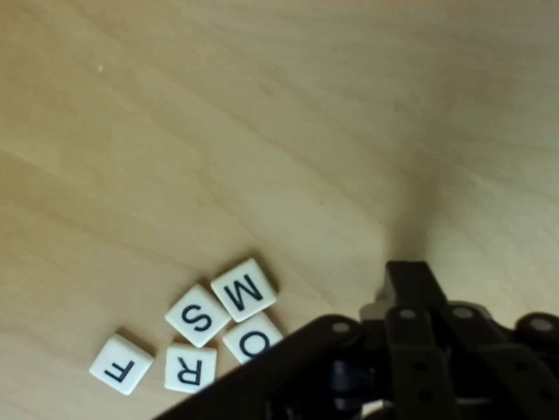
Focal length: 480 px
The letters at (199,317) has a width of 1.9cm.
